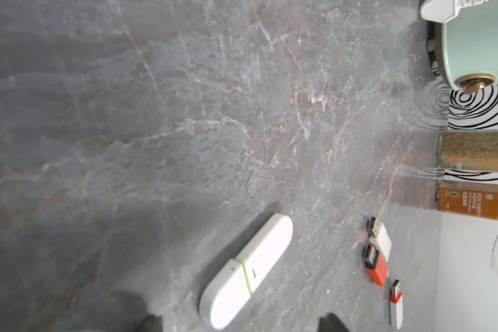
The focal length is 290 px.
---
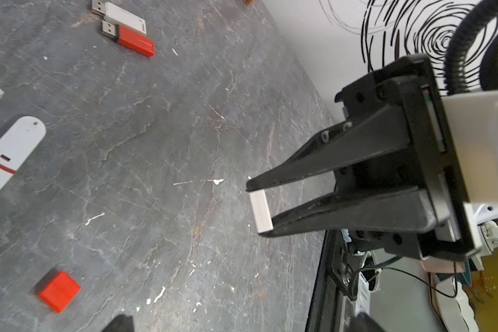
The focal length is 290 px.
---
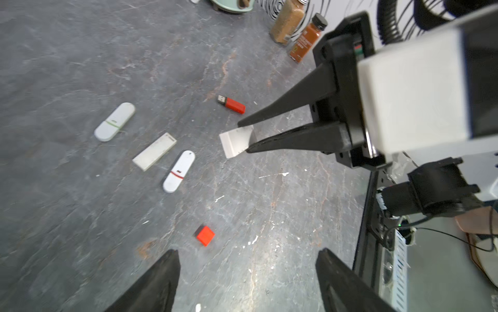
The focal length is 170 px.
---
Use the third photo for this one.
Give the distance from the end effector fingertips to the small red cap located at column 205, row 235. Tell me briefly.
13.3cm in a straight line.
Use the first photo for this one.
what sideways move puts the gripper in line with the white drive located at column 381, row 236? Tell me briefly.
Probably 12.4cm to the right.
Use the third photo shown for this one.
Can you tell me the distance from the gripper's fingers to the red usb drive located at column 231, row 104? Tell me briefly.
About 26.5cm.
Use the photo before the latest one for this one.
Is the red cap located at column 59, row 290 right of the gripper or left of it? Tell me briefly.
Left, no doubt.
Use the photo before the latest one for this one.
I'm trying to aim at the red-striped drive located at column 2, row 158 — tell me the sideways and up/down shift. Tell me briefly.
14.4cm to the left and 0.8cm up, roughly.
